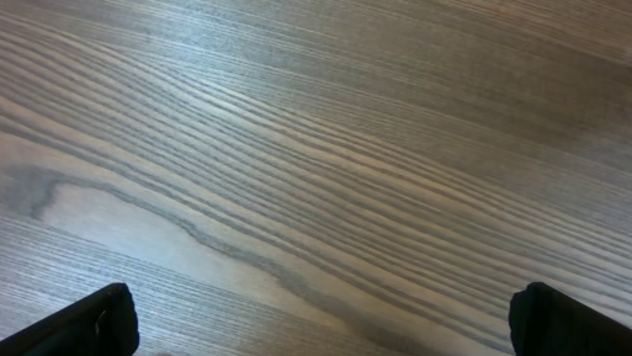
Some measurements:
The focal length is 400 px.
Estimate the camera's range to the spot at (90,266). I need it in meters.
approximately 0.330 m
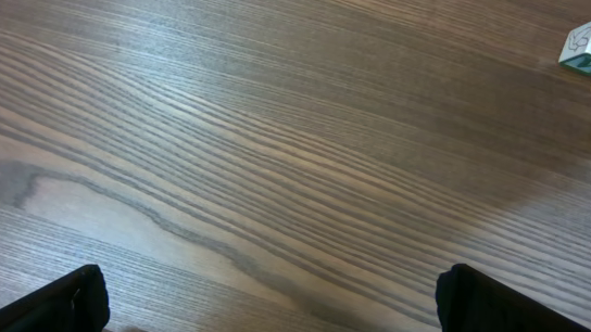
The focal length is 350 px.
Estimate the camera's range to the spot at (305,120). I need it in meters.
approximately 0.315 m
